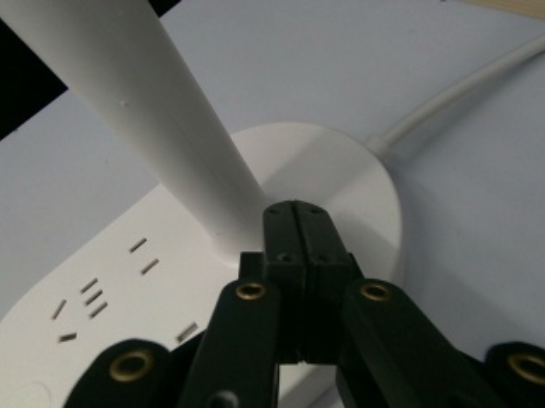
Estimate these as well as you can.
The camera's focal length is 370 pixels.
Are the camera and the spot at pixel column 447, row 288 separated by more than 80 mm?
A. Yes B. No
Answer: A
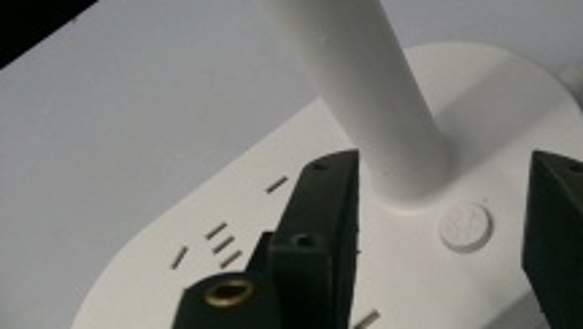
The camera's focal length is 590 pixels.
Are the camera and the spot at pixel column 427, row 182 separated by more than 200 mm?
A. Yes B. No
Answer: B
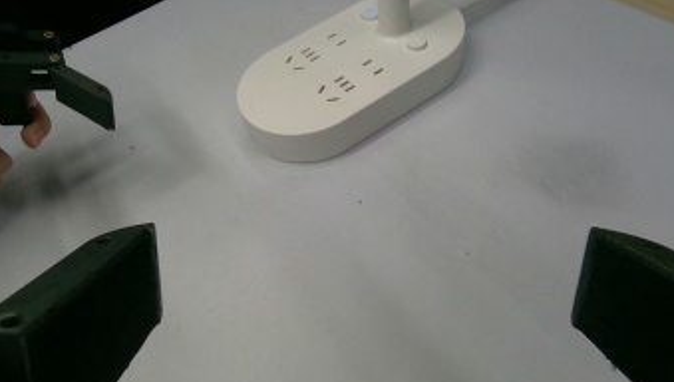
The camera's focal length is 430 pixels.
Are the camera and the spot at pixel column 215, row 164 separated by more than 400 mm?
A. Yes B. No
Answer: B
